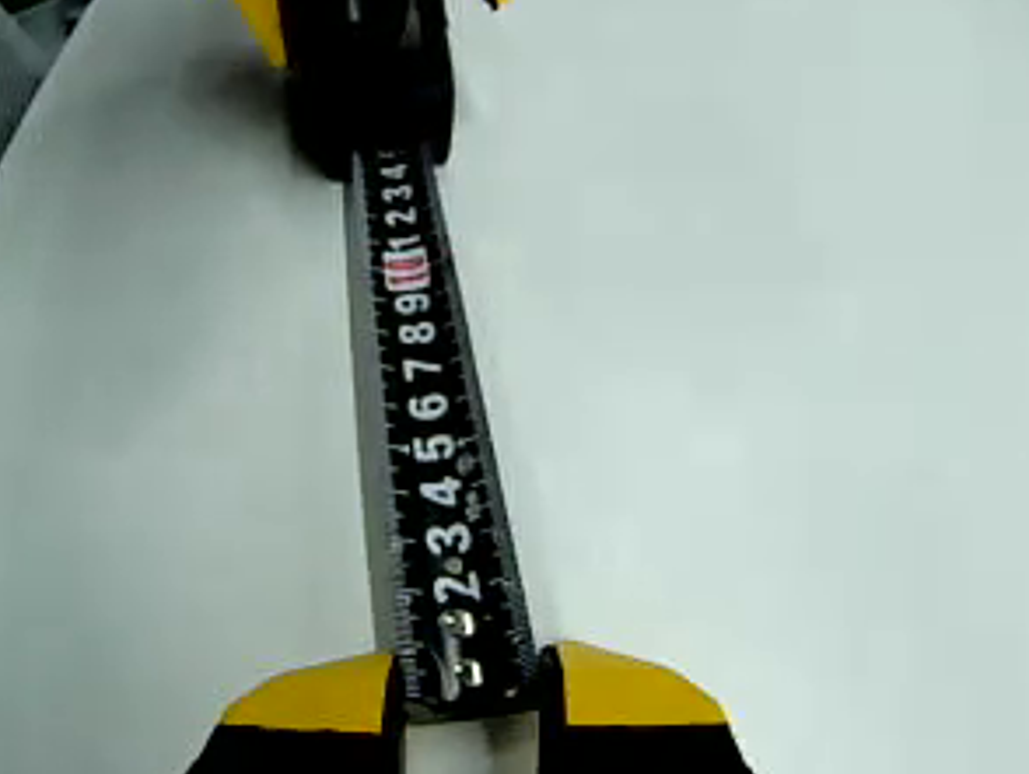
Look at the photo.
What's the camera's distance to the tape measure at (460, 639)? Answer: It's about 4.6 in away.
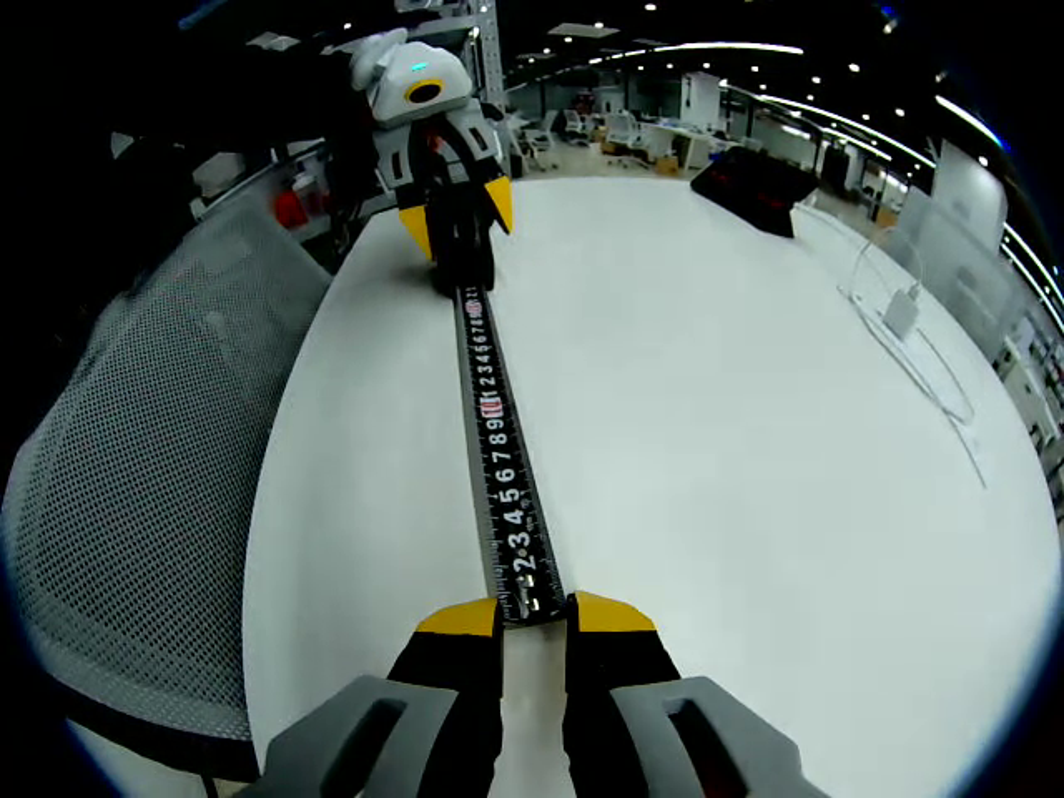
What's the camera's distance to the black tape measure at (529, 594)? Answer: It's about 4.6 in away.
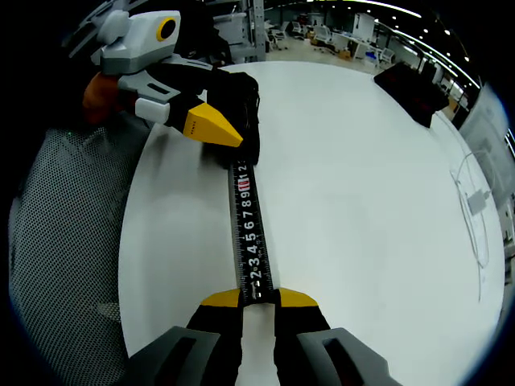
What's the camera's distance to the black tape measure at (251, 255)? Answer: It's about 4.5 in away.
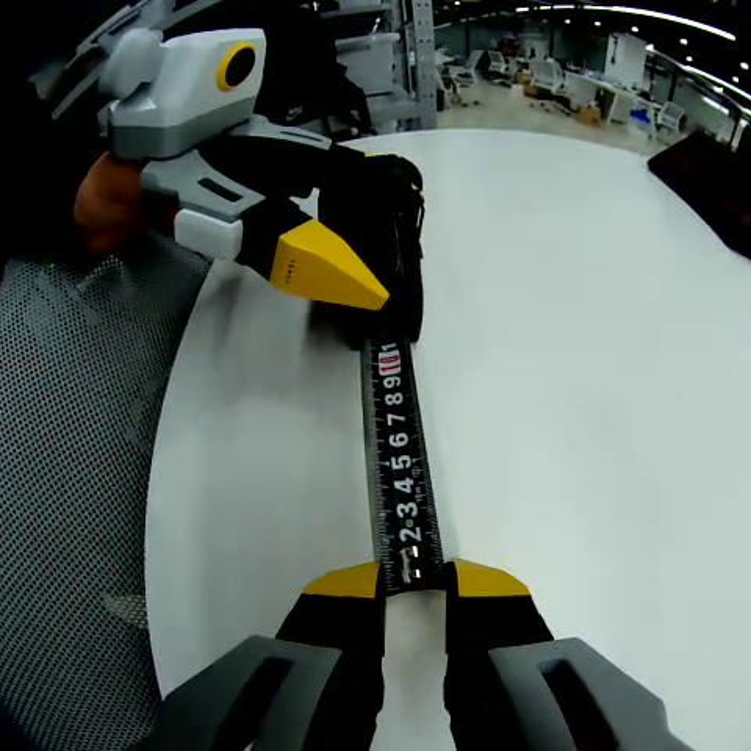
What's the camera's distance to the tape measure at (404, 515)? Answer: It's about 4.4 in away.
